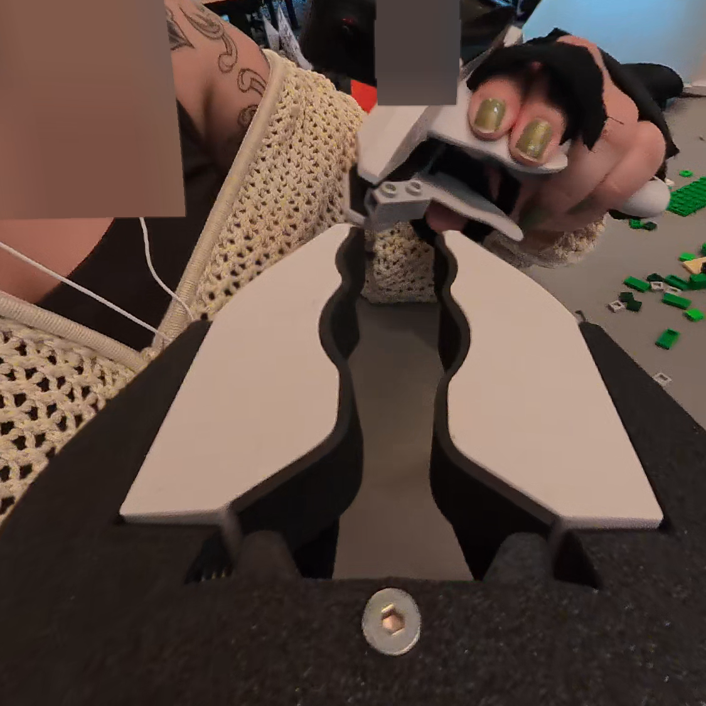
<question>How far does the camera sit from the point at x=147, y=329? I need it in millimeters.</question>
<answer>The depth is 268 mm.</answer>
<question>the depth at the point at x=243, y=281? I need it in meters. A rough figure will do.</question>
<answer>Somewhere near 0.30 m.</answer>
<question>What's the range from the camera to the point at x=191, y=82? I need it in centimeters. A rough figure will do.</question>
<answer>I'd estimate 31 cm.</answer>
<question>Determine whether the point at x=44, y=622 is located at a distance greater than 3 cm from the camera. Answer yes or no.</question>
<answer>Yes.</answer>
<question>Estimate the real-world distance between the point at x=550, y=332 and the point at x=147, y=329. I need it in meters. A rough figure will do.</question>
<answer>Close to 0.23 m.</answer>
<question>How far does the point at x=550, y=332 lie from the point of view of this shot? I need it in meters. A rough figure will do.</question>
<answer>That's 0.09 m.</answer>
